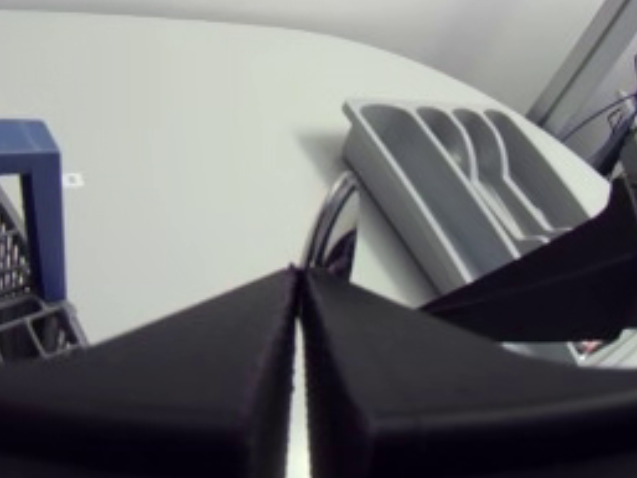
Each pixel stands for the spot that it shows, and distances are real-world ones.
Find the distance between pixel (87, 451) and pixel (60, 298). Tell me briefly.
Just about 7.8 inches.
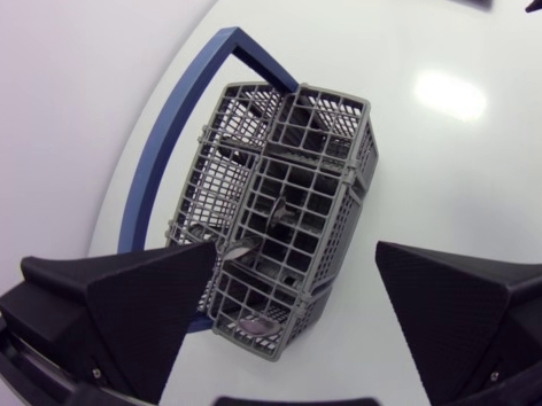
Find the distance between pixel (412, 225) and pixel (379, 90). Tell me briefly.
Just about 6.8 inches.
